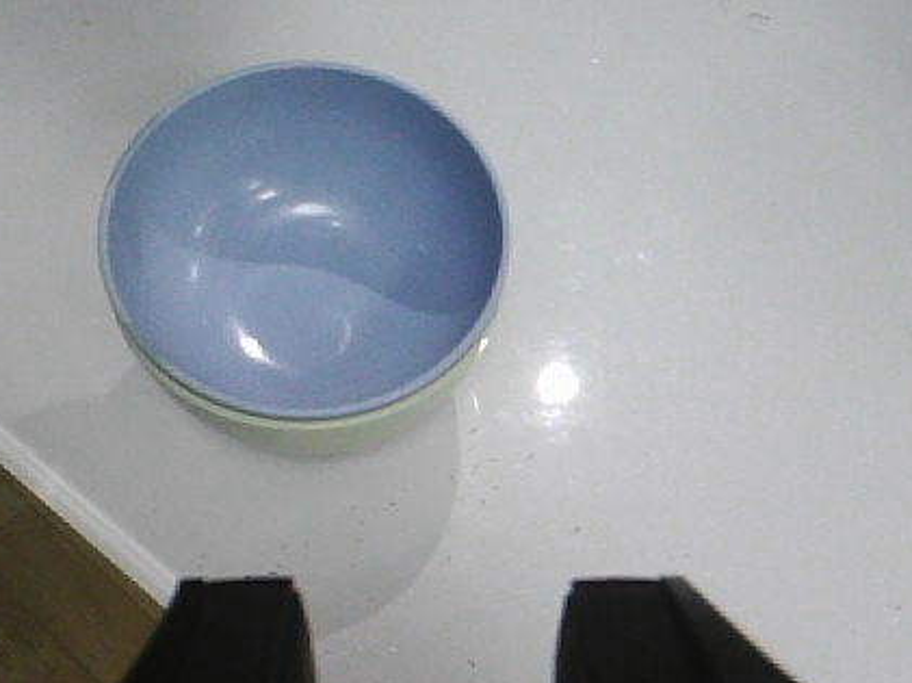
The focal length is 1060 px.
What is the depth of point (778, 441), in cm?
39.8
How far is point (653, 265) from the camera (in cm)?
44.2
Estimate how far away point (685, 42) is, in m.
0.519
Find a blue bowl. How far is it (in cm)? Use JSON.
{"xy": [302, 233], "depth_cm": 41.1}
